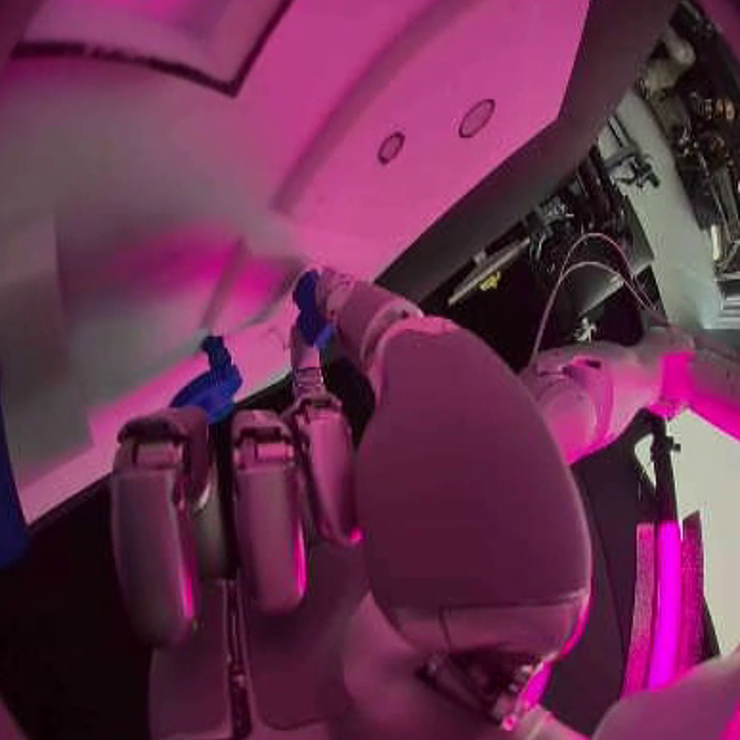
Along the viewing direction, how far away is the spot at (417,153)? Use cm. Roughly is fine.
approximately 10 cm
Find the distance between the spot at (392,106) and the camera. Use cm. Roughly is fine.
approximately 7 cm
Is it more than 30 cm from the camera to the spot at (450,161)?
no
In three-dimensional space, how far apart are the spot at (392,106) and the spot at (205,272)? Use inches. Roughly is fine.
approximately 3 in
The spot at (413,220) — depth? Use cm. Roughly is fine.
approximately 17 cm
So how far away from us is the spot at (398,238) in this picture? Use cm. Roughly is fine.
approximately 18 cm
